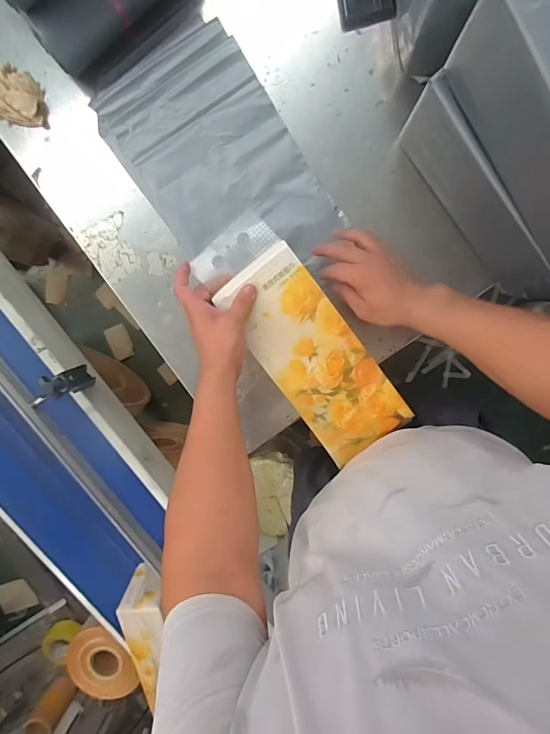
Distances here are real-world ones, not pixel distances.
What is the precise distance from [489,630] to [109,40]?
2.625 feet

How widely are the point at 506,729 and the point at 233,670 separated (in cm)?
19.0

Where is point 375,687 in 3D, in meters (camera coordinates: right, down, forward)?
(0.052, 0.165, 0.199)

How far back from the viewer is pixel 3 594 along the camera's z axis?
166.1cm

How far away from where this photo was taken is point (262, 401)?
64.3 centimetres

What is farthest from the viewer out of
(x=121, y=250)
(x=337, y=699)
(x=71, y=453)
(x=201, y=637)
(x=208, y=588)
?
(x=71, y=453)

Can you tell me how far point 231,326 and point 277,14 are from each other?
19.29 inches

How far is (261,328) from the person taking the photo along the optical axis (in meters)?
0.535

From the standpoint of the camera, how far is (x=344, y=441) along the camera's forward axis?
0.553 meters

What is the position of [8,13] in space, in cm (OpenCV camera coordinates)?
(-39.8, -52.7, 57.7)

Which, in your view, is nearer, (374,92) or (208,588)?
(208,588)

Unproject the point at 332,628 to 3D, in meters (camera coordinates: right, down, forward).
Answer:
(0.036, 0.163, 0.242)

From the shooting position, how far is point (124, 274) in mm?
630

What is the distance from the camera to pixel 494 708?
16.6cm

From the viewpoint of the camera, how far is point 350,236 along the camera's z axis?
21.30 inches

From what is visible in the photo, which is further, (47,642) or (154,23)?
(47,642)

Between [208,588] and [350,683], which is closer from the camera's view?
[350,683]

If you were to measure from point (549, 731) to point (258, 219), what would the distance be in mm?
571

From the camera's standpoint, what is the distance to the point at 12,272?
2.769ft

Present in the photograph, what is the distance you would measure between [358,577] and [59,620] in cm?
164.6

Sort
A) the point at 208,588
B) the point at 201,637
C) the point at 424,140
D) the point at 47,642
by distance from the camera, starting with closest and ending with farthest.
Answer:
the point at 201,637
the point at 208,588
the point at 424,140
the point at 47,642

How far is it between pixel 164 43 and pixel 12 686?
6.932 ft

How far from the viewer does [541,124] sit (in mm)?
364
